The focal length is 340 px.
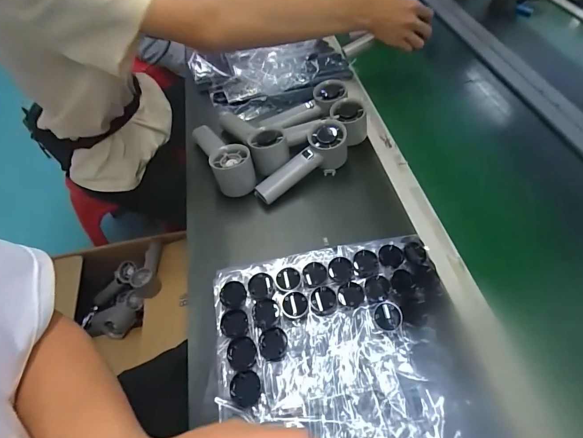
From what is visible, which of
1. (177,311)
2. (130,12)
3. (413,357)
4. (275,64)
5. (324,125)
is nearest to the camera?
(413,357)

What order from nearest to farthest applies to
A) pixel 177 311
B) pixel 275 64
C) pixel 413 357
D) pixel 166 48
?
pixel 413 357 → pixel 275 64 → pixel 177 311 → pixel 166 48

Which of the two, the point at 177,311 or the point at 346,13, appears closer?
the point at 346,13

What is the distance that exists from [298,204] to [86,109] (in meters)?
0.426

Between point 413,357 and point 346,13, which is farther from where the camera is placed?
point 346,13

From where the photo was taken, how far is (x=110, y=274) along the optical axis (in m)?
1.216

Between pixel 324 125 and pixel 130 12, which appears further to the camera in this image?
pixel 324 125

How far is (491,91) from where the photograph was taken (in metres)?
0.665

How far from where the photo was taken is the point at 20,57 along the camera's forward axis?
53.9 cm

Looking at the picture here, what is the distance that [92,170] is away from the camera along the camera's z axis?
2.595 feet

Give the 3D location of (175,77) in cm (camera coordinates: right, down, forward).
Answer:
(-40.7, -49.9, 118.9)

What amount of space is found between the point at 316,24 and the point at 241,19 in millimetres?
129

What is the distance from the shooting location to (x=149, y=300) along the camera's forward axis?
2.954ft

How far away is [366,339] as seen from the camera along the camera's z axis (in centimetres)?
36.5

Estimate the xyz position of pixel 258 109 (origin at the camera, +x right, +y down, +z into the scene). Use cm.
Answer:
(-5.9, -20.0, 61.0)

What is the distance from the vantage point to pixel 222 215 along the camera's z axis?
1.700 ft

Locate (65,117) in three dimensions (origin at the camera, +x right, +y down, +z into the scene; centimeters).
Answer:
(-42.6, -19.3, 65.1)

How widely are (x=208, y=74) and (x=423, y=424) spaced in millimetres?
633

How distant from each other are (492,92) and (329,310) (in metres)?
0.590

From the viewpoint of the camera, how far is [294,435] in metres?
0.195

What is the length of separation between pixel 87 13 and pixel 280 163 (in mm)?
309

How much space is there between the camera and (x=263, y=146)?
482mm

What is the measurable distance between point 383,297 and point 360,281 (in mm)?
30
